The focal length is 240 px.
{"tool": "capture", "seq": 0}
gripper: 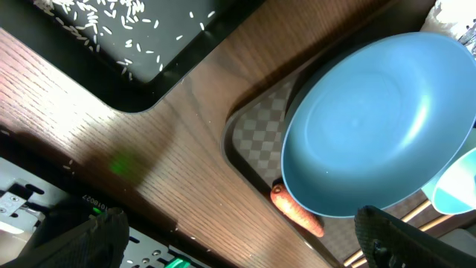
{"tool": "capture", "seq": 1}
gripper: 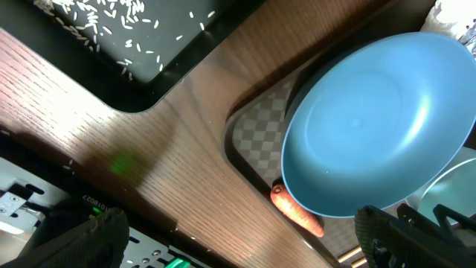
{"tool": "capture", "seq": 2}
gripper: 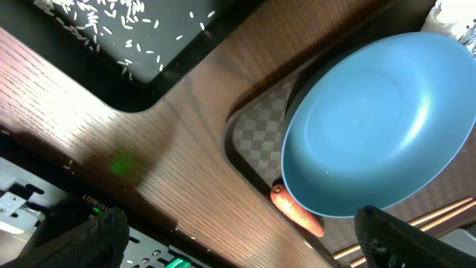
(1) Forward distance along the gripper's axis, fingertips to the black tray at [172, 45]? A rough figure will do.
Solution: 138 mm
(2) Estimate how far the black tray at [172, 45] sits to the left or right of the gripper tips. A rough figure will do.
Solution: 55 mm left
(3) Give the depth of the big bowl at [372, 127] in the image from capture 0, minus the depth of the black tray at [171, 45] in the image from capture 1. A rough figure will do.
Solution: 83 mm
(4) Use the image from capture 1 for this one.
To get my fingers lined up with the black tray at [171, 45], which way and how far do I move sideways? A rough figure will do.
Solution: 55 mm left
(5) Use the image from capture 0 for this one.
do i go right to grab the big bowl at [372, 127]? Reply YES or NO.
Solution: YES
